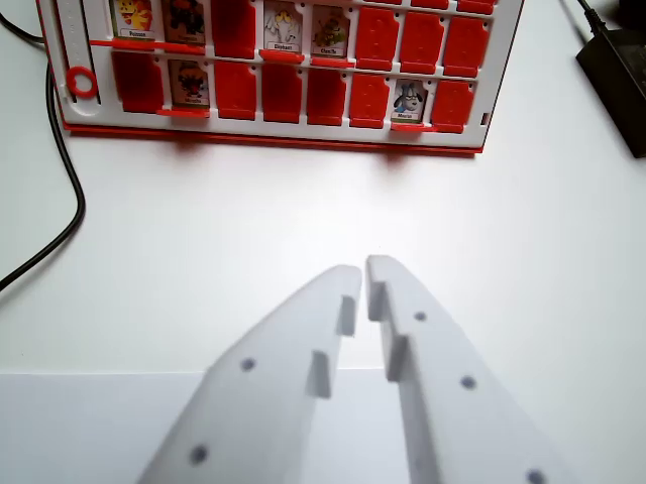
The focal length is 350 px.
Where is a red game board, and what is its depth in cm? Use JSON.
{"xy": [272, 135], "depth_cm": 25.7}
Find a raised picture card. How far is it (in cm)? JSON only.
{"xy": [133, 17], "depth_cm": 21.8}
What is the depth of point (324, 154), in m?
0.267
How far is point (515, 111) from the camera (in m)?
0.305
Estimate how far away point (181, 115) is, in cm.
23.3
